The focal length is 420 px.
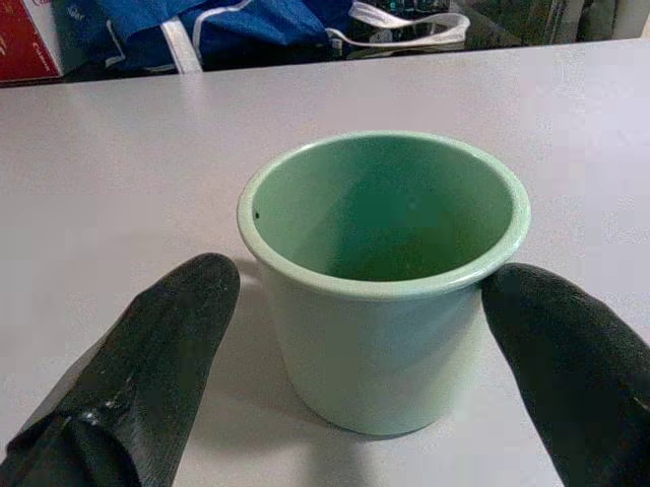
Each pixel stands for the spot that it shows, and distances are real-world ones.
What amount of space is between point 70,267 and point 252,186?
17.1 centimetres

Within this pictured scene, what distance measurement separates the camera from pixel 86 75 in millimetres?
560

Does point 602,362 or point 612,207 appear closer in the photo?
point 602,362

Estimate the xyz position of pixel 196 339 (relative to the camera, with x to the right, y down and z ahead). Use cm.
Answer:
(-2.6, 1.8, 8.0)

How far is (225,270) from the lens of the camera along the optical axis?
96 millimetres

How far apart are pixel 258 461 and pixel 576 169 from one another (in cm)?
26.7

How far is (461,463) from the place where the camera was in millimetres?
139

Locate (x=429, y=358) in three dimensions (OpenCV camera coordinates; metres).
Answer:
(0.026, 0.031, 0.113)

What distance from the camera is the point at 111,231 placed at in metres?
0.262

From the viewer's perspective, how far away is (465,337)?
11.7 centimetres

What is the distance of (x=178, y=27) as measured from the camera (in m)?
0.491

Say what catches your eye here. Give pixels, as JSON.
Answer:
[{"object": "cup", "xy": [386, 275]}]

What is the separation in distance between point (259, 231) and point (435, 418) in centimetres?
9.0

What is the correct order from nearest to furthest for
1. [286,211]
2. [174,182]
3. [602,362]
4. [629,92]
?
1. [602,362]
2. [286,211]
3. [174,182]
4. [629,92]

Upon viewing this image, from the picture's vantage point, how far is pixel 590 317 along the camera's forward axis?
71 millimetres

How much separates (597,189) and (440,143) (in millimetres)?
179

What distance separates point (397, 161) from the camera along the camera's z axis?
0.489ft

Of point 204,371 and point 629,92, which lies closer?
point 204,371
